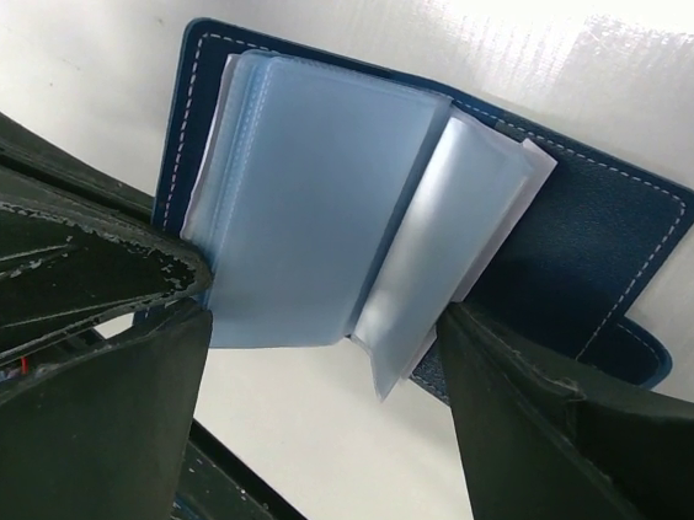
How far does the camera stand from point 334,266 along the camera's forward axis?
15.6cm

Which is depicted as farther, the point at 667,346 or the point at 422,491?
the point at 422,491

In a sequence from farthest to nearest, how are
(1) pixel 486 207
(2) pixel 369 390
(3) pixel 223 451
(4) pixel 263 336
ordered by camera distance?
(3) pixel 223 451
(2) pixel 369 390
(4) pixel 263 336
(1) pixel 486 207

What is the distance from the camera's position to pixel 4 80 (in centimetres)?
26.9

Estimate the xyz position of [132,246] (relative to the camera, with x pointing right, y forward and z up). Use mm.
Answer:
(-60, 131, 4)

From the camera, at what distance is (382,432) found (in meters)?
0.221

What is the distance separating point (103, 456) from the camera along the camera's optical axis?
80 mm

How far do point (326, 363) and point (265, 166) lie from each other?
0.119 meters

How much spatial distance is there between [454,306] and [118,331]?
235 mm

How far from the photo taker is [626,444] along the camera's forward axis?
0.187 feet

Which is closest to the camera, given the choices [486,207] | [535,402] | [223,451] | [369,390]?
[535,402]

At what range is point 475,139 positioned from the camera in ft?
0.444

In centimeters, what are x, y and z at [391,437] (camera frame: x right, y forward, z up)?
(1.9, 22.0, -7.9)

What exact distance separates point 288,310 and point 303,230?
0.099 feet

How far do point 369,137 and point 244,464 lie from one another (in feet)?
0.707

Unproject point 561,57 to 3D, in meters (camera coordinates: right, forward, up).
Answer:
(0.063, 0.142, 0.060)

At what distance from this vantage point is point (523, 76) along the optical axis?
148mm

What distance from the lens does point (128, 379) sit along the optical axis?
0.292 feet

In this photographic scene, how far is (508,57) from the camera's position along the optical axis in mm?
148

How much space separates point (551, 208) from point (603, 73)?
0.133 feet

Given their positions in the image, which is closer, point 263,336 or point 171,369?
point 171,369

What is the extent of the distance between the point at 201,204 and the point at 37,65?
193mm

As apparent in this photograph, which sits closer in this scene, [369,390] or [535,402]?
[535,402]
